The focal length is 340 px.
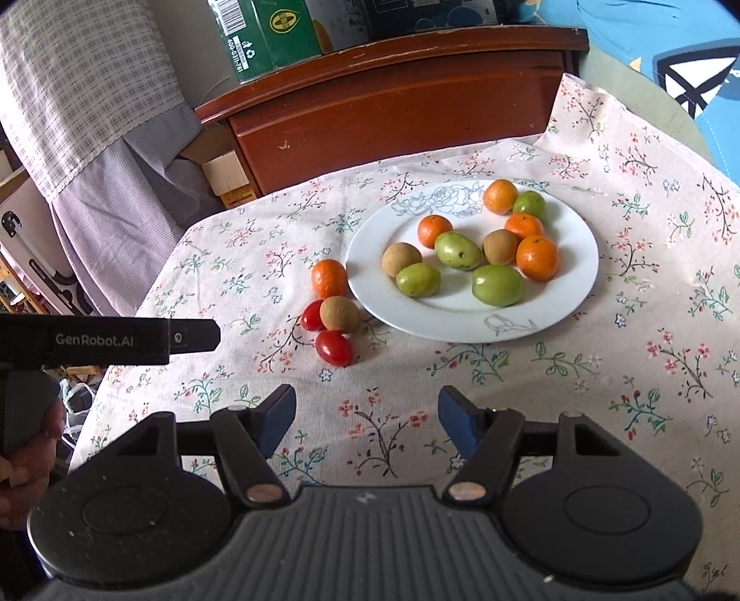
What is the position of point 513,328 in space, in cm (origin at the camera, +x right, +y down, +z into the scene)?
(9.1, 1.1, 19.8)

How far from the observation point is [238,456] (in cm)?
6.8

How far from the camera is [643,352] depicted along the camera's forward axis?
0.167 m

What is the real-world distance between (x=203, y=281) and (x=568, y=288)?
1.196ft

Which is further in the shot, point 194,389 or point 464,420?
point 194,389

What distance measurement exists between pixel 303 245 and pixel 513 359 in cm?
23.7

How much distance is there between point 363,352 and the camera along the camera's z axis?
0.235m

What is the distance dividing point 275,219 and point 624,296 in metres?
0.382

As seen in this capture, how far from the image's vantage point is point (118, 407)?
0.852 feet

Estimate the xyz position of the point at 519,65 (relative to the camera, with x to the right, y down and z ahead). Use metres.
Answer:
(0.183, -0.290, 0.300)

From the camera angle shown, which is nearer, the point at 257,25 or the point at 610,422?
the point at 610,422

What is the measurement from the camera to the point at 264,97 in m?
0.342

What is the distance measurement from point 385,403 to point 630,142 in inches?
12.84

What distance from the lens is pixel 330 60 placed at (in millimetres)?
308

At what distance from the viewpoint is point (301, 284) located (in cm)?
30.3

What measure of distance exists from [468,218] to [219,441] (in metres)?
0.289

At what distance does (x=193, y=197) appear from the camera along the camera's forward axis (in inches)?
22.77

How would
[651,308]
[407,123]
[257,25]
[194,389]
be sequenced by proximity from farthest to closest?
[407,123] > [257,25] > [194,389] > [651,308]

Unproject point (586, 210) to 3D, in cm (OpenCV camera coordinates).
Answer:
(21.3, -9.7, 27.2)

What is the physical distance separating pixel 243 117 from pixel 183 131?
30.8cm

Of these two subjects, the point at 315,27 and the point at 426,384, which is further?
the point at 315,27

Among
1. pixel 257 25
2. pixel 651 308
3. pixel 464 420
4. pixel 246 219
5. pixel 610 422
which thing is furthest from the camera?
pixel 246 219

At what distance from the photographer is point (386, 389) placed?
0.210m
